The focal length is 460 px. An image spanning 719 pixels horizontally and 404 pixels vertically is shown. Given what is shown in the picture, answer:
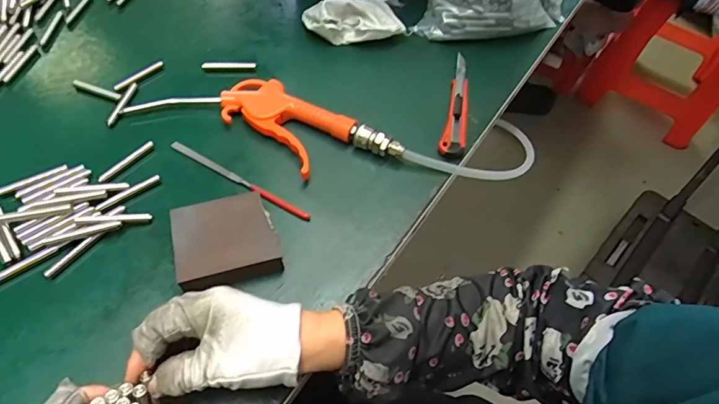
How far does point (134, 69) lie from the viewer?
514 millimetres

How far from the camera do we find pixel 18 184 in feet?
1.356

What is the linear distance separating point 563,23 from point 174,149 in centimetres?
53.2

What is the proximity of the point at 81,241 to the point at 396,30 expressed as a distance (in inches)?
15.52

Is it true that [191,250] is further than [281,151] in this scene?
No

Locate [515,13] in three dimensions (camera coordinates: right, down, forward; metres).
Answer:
(0.180, -0.218, 0.532)

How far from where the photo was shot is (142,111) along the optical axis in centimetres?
47.4

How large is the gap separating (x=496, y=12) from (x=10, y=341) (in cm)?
56.0

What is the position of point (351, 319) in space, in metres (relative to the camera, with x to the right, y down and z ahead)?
(-0.005, 0.078, 0.306)

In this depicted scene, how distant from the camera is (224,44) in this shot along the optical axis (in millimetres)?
539

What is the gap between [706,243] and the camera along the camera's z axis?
122.9 centimetres

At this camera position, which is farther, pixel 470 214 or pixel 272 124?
pixel 470 214

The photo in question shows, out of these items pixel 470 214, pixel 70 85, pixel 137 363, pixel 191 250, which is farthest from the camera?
pixel 470 214

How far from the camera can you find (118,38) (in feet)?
1.791

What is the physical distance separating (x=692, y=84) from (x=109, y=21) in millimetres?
2284

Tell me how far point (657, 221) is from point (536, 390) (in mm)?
1218

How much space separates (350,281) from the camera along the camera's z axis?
0.379 m

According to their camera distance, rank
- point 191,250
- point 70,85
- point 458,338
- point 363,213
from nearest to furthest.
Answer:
point 458,338 < point 191,250 < point 363,213 < point 70,85

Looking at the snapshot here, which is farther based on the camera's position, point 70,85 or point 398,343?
point 70,85

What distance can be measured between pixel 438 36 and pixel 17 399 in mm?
535

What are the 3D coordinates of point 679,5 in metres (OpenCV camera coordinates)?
(1.124, -0.691, 1.612)

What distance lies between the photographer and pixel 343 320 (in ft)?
1.008

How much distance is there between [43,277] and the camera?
14.50 inches
